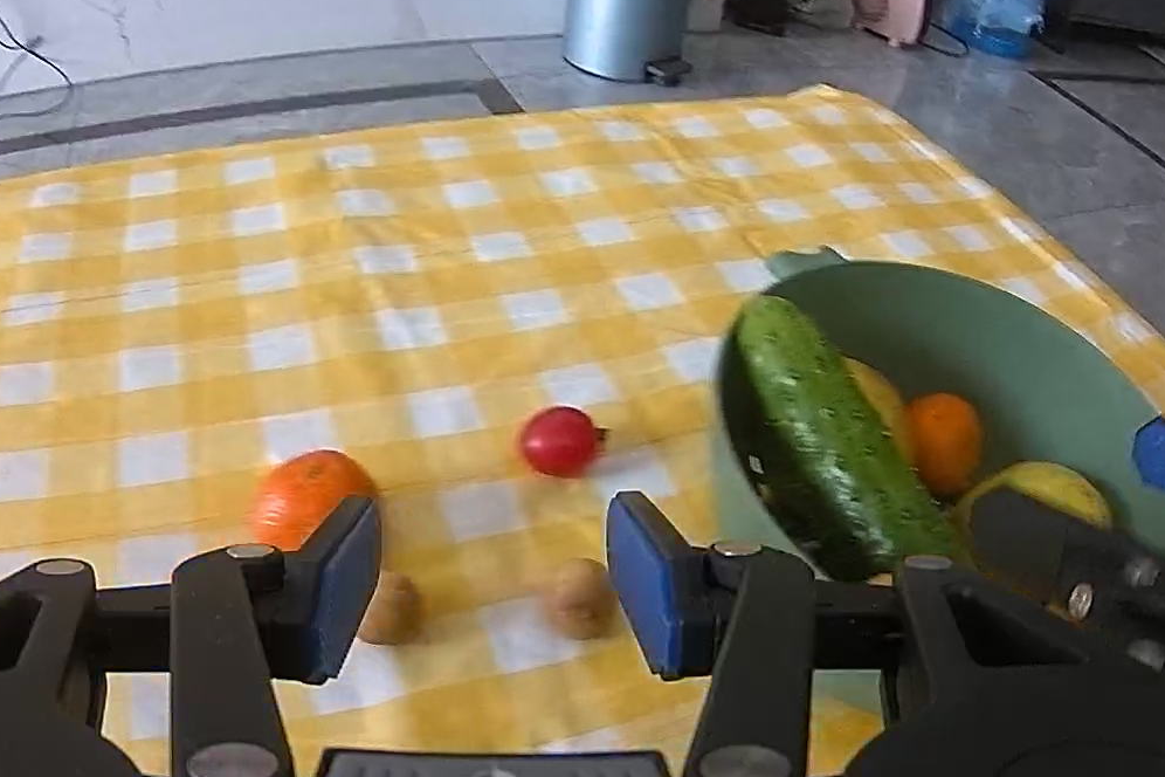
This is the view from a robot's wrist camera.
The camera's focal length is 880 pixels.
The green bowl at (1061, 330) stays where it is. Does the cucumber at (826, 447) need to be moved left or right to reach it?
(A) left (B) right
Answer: (B) right
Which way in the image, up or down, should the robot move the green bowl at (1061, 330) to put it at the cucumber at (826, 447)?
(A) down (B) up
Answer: (A) down
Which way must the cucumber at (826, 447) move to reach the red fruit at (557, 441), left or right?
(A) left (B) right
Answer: (A) left
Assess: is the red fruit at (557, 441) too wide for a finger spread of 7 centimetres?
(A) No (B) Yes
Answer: (A) No
